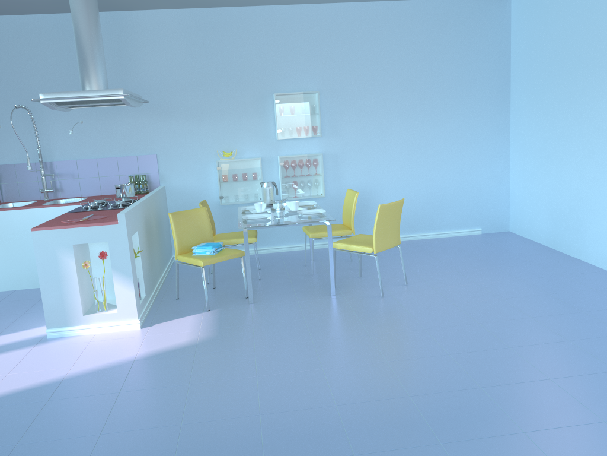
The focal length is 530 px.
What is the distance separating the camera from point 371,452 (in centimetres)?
207

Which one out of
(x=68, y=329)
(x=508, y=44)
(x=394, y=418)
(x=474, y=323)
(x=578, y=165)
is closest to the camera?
(x=394, y=418)

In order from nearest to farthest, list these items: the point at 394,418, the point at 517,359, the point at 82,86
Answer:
1. the point at 394,418
2. the point at 517,359
3. the point at 82,86

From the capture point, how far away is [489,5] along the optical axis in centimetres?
548

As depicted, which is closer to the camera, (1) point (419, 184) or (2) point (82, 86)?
(2) point (82, 86)

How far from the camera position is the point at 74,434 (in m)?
2.34

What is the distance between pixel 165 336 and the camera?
11.3 ft

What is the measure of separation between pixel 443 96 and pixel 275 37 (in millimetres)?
1866

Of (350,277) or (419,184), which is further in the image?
(419,184)

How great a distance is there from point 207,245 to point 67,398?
1.62 m

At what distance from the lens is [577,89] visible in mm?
4462

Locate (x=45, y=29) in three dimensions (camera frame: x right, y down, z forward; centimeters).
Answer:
(-245, -188, 501)

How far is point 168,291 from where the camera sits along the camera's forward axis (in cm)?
444

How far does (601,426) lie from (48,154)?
16.6 feet

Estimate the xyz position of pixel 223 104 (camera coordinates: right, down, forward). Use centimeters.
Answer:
(-81, -125, 532)

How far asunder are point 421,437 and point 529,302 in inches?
73.3

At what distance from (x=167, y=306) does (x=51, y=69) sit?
8.97 feet

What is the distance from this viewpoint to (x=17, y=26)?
16.3 feet

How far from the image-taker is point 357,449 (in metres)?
2.09

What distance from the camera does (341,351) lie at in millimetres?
3029

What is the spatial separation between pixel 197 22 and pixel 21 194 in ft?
8.00

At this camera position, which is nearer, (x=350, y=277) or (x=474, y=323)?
(x=474, y=323)

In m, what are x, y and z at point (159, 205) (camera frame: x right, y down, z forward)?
(-1.35, -0.21, 4.94)
